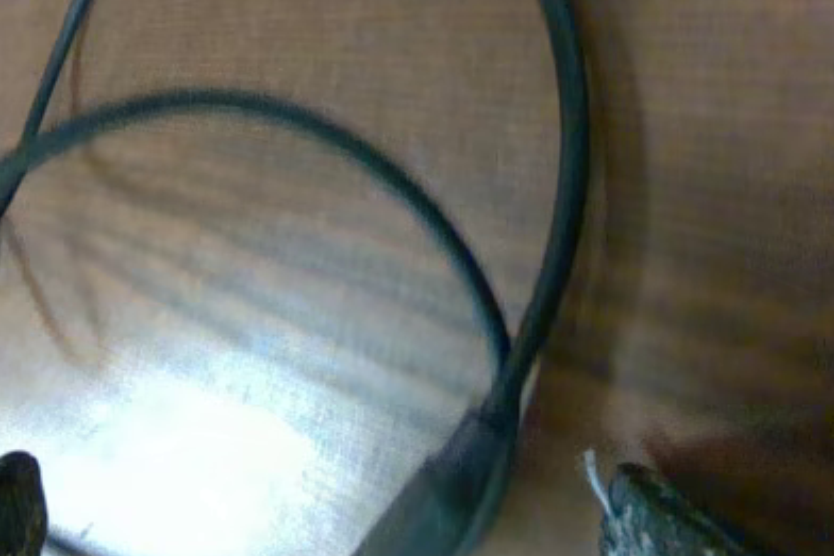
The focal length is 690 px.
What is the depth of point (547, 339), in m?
0.106
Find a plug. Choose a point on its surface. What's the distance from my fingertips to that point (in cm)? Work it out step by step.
Where the fingertips would meet: pixel (328, 494), depth ≈ 9.5 cm
Plug: pixel (428, 531), depth ≈ 11.7 cm
Ahead = object depth − fingertip depth = 11.7 − 9.5 = 2.2 cm
Right of the fingertips ≈ 1.7 cm
Down from the fingertips ≈ 1.5 cm
Total distance = √(ahead² + right² + down²) = √(2.2² + 1.7² + 1.5²) = 3.2 cm
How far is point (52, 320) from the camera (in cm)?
21.1
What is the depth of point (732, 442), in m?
0.089
